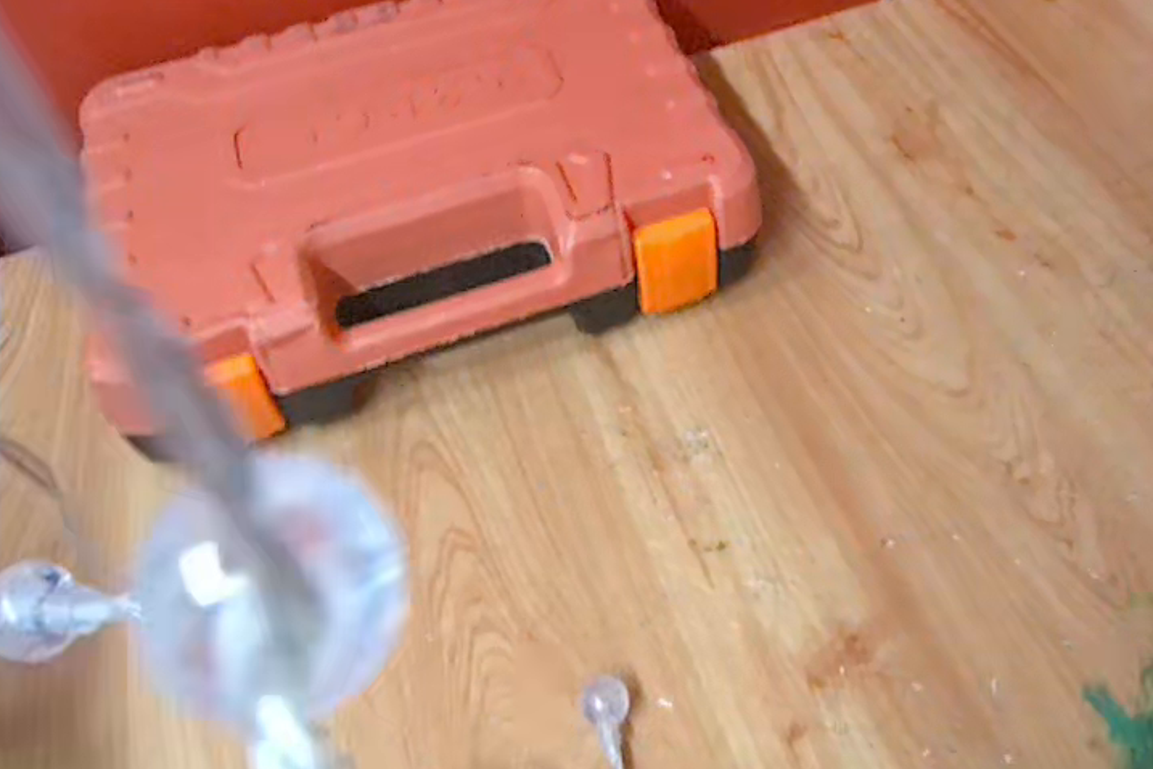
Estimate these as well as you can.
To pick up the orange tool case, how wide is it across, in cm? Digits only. 24.7
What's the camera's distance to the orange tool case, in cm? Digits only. 45.0
